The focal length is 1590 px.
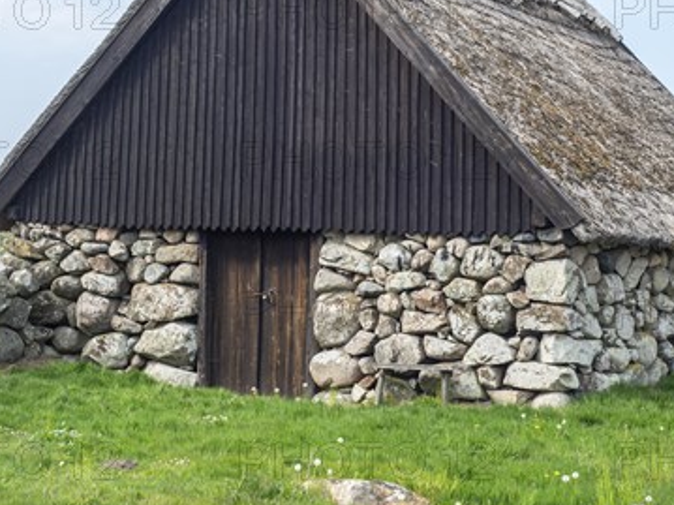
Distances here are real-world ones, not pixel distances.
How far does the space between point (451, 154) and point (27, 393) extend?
5.06 metres

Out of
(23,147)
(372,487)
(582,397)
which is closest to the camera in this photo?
(372,487)

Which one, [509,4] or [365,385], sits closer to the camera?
[365,385]

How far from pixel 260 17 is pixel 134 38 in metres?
1.54

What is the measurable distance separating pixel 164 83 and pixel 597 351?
607 centimetres

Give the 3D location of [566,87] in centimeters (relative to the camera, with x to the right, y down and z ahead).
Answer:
(290, -209, 1997)

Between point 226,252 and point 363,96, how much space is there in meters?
2.51

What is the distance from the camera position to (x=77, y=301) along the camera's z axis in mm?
19041

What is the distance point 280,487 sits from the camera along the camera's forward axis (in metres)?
10.6

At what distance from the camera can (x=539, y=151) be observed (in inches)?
651

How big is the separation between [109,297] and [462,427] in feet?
19.5

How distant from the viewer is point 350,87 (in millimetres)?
17649

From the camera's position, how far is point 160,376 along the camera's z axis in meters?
18.4

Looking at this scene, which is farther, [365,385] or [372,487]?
[365,385]

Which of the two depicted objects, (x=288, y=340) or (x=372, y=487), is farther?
(x=288, y=340)

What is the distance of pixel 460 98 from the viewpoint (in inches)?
652

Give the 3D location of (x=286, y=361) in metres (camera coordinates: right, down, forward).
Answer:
(-0.57, 1.23, 17.98)

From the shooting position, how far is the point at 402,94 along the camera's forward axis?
17.3 metres

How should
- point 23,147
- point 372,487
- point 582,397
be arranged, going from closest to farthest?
point 372,487 → point 582,397 → point 23,147

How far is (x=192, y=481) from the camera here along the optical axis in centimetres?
1107

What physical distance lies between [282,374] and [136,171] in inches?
120

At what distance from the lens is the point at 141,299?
18.7 metres

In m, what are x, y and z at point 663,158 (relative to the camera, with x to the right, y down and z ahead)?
(4.30, -1.24, 20.71)
